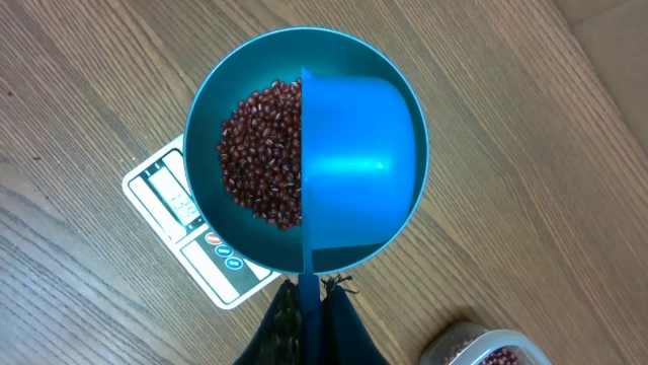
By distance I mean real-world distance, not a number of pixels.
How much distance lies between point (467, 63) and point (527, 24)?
0.086 metres

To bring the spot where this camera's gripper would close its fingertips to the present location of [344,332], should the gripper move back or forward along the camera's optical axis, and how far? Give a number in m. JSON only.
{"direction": "back", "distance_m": 0.030}

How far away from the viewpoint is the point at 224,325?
316 mm

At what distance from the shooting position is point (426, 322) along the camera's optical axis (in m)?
0.352

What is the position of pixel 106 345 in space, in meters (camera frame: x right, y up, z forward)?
(-0.197, -0.151, 0.299)

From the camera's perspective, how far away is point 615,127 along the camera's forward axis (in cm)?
38.3

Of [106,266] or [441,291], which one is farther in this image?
[441,291]

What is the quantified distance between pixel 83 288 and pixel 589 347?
55.3cm

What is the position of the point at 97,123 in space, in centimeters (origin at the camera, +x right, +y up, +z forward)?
(-20.0, 5.2, 29.1)

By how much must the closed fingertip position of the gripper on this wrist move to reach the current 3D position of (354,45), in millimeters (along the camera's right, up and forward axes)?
(23, 128, 131)

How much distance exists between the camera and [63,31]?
28.4 cm

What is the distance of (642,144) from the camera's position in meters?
0.390

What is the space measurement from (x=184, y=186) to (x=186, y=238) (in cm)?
4.7

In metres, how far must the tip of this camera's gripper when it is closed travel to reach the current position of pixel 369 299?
0.265

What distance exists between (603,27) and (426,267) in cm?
31.7

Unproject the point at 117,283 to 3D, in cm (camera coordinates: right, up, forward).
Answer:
(-18.6, -9.4, 29.8)

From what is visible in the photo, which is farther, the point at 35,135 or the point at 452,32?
the point at 452,32

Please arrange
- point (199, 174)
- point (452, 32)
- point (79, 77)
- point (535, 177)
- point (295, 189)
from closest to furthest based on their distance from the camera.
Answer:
point (199, 174), point (295, 189), point (79, 77), point (452, 32), point (535, 177)

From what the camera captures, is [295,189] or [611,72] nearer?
[295,189]

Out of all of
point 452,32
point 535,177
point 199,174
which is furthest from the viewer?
point 535,177

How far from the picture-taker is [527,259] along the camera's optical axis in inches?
14.54

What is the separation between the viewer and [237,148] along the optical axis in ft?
0.835

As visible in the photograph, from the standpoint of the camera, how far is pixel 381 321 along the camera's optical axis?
0.343 m

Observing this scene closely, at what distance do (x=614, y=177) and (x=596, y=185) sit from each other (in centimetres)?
2.5

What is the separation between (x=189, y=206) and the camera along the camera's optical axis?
290 millimetres

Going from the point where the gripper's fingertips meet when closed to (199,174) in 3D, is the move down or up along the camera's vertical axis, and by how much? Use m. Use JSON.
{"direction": "up", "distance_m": 0.039}

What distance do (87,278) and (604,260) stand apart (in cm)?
55.8
